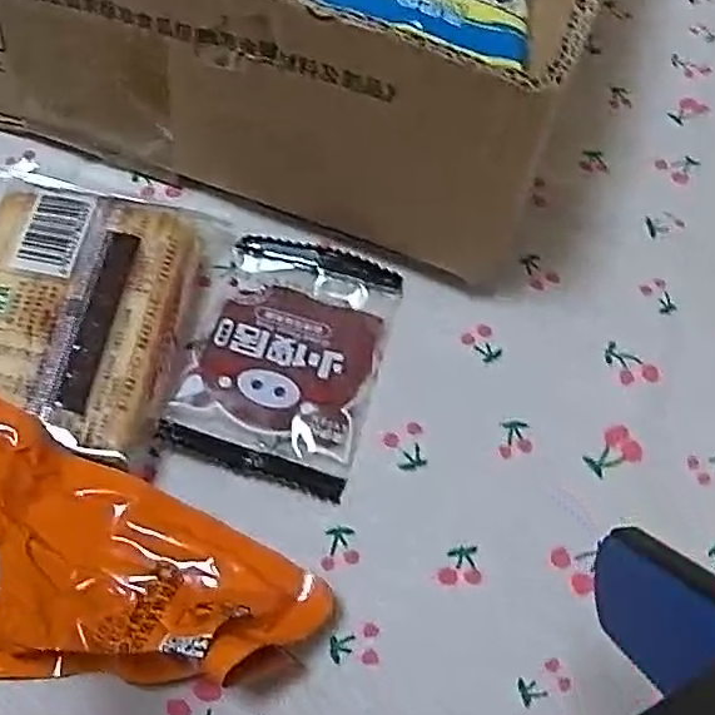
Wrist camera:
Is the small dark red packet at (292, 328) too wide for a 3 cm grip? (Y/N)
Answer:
Y
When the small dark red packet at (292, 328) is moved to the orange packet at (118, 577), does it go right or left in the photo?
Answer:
left
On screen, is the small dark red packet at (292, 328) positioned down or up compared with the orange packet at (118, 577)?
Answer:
up
